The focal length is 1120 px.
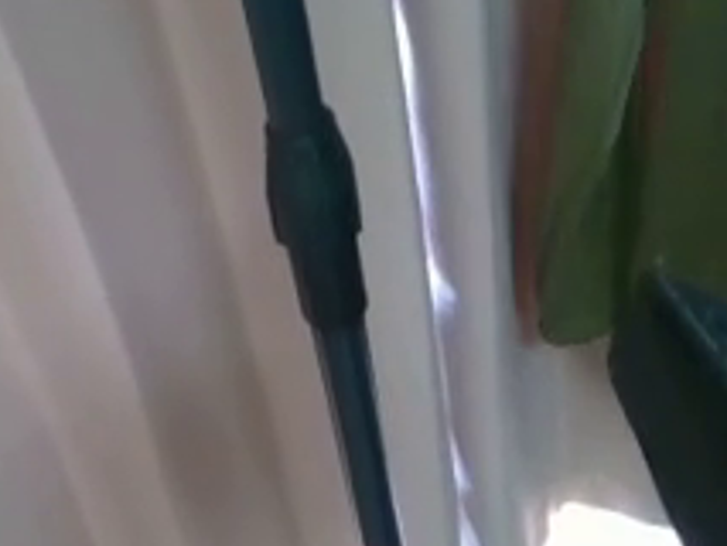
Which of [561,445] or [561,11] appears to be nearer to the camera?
[561,11]

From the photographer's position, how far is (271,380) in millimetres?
900

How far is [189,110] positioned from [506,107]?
0.641 feet

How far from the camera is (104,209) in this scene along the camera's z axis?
690 millimetres

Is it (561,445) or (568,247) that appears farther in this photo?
(561,445)

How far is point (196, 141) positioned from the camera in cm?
72.7

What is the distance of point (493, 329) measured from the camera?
2.836 ft

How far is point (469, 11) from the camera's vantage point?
0.665m

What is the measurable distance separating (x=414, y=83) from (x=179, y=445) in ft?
1.109

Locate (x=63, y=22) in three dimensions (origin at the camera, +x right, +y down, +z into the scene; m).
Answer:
(-0.167, -0.140, 0.608)

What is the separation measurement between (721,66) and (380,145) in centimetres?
19.7

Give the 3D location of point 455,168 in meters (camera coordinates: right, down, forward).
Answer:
(0.053, -0.065, 0.748)

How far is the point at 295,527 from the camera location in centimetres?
104.3

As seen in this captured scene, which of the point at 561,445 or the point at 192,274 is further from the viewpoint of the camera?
the point at 561,445

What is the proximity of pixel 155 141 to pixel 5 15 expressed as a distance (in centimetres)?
15.0

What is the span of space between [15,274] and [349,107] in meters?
0.243

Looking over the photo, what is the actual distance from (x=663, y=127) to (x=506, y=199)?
0.140m

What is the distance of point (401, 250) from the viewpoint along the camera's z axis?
78.3 cm

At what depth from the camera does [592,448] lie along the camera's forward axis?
1.099 metres

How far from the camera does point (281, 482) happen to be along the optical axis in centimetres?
98.9

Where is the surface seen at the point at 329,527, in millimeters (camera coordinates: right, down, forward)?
(-36, 238, 1044)
